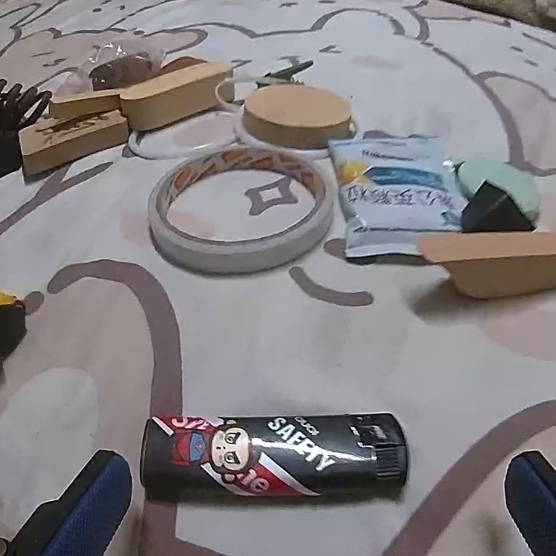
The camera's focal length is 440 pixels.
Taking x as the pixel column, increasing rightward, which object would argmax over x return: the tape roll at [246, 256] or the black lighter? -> the black lighter
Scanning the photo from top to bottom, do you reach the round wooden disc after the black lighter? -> no
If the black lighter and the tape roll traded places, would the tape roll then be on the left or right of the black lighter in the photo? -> right
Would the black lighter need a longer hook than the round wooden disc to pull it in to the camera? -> no
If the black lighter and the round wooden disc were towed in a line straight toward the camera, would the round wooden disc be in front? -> no
